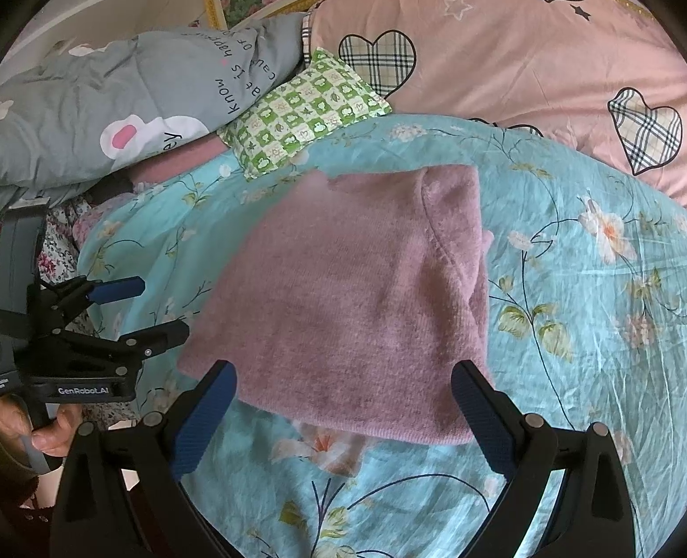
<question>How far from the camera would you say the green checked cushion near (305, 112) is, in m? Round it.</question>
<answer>0.51m</answer>
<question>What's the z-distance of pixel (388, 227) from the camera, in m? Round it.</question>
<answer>0.22m</answer>
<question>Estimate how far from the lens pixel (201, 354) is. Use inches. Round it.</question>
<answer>7in</answer>
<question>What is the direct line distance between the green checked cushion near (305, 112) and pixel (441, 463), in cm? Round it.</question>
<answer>63cm</answer>
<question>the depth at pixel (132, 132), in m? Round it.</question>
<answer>0.31m</answer>
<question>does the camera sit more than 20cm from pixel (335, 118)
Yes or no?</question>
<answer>Yes</answer>
